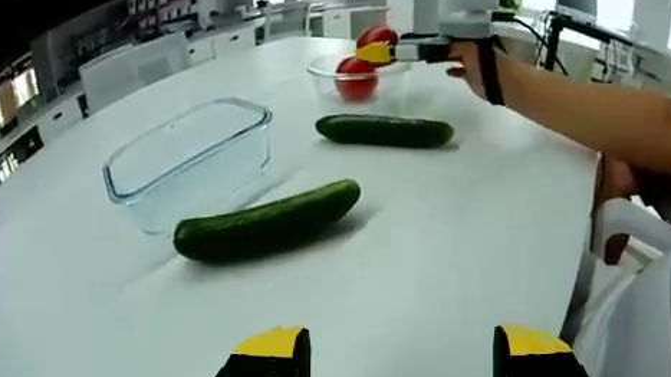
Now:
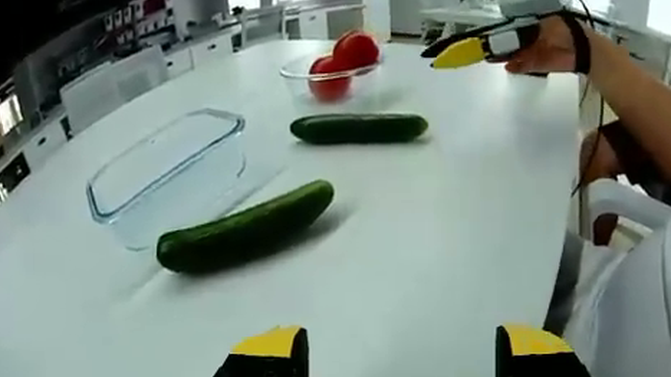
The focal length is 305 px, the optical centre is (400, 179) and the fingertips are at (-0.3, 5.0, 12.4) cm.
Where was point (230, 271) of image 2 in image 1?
[250, 262]
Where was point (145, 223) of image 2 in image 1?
[164, 208]
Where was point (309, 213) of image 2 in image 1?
[334, 211]
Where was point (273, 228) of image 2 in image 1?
[297, 223]
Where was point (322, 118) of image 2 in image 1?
[349, 118]
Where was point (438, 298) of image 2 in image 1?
[455, 304]
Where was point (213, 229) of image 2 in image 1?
[234, 220]
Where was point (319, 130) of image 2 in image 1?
[345, 129]
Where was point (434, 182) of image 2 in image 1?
[457, 189]
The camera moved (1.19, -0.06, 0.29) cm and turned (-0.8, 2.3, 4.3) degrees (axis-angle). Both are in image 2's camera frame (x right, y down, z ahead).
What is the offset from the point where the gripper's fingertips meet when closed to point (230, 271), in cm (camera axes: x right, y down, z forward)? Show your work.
In image 1: (250, 262)
Lens distortion: too large to triangulate
Estimated depth ≈ 20.2 cm
Right of the camera ≈ -13.2 cm
Down from the camera ≈ 7.1 cm
From the fingertips = (right, down, depth) − fingertips = (-13.2, 7.1, 20.2) − (-0.3, 5.0, 12.4) = (-12.9, 2.1, 7.8) cm
Between the fingers? no
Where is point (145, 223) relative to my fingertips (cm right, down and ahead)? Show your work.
In image 1: (164, 208)
Lens distortion: too large to triangulate
Estimated depth ≈ 20.1 cm
Right of the camera ≈ -23.0 cm
Down from the camera ≈ 4.0 cm
From the fingertips = (right, down, depth) − fingertips = (-23.0, 4.0, 20.1) − (-0.3, 5.0, 12.4) = (-22.7, -1.0, 7.7) cm
Between the fingers? no
